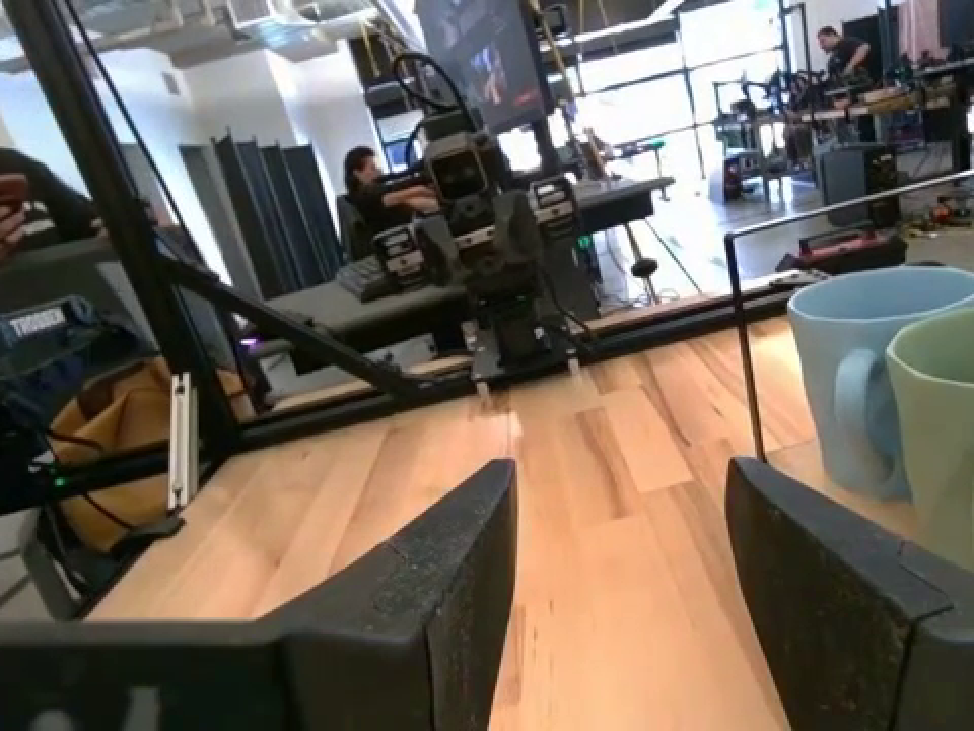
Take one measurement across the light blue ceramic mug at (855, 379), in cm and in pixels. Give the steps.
Actual span ≈ 11.1 cm
Opposite edges: (824, 463), (898, 269)
Span in the image = sqrt((898 - 824)^2 + (463 - 269)^2) = 208 px
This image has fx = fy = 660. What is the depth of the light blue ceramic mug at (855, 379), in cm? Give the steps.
Depth = focal length * actual span / span in the image = 660 * 11.1 / 208 = 35.2 cm
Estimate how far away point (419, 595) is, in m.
0.06
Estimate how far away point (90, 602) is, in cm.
51.3
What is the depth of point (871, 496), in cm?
32.7
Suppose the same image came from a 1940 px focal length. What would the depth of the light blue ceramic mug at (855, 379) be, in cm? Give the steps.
Depth = focal length * actual span / span in the image = 1940 * 11.1 / 208 = 103.5 cm
